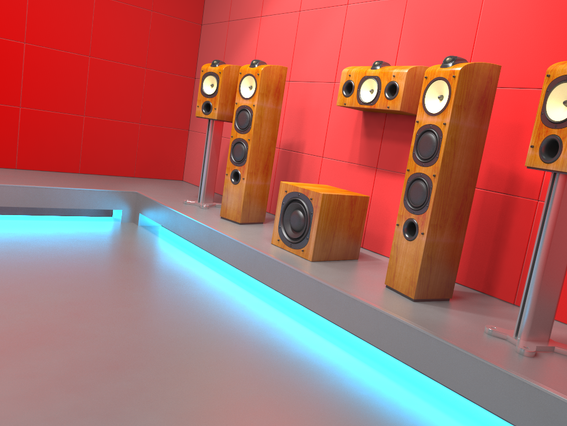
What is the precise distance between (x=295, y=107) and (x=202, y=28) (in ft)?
5.67

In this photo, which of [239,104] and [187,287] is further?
[239,104]

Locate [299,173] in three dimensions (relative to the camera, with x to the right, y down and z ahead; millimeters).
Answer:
(114, -287, 3690)

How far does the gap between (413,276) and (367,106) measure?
1.09 metres

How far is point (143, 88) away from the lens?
184 inches

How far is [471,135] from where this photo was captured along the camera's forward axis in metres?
2.16

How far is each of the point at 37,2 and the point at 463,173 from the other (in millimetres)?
3587

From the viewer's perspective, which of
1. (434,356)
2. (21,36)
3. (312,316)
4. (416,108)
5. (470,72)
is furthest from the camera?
(21,36)

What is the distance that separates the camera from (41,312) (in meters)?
2.13

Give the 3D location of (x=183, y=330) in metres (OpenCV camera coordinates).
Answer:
(-0.42, 0.50, 2.16)

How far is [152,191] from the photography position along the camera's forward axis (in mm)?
4141

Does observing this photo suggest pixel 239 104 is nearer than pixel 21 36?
Yes

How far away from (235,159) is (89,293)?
1.32m

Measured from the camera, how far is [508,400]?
1.61 m

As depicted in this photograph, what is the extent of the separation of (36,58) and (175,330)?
3020mm

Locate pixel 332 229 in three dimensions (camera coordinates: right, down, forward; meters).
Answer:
(0.26, 0.09, 2.68)

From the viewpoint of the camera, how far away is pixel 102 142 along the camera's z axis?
15.0 ft

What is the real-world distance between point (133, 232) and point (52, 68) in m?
1.60

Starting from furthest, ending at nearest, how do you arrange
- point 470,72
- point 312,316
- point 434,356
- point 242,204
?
1. point 242,204
2. point 312,316
3. point 470,72
4. point 434,356

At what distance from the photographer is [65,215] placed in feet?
12.9

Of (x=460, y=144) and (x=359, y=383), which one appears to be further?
(x=460, y=144)

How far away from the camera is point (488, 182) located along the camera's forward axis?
8.33 ft

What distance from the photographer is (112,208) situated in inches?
155
